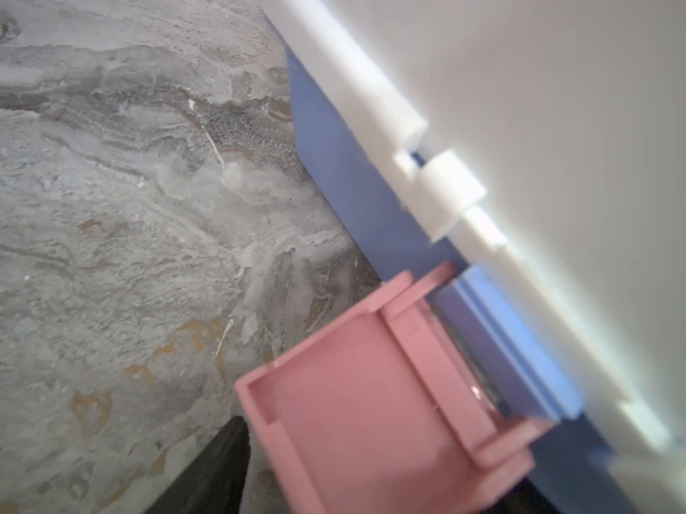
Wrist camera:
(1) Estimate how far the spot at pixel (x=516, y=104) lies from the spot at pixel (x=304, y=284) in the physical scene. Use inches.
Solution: 4.1 inches
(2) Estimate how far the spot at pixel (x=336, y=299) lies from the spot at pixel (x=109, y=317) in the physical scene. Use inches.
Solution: 3.7 inches
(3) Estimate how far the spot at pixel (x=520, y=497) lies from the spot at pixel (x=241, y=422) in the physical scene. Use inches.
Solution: 3.0 inches
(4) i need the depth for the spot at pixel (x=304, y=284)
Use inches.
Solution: 5.3 inches
